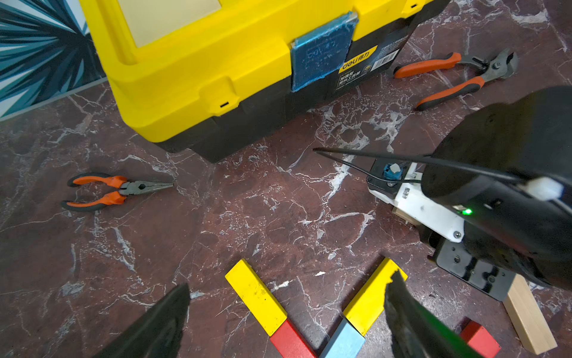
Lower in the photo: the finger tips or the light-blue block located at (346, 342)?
the light-blue block located at (346, 342)

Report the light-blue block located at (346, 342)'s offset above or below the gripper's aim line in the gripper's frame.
0.190 m down

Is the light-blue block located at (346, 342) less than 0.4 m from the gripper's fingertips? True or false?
true

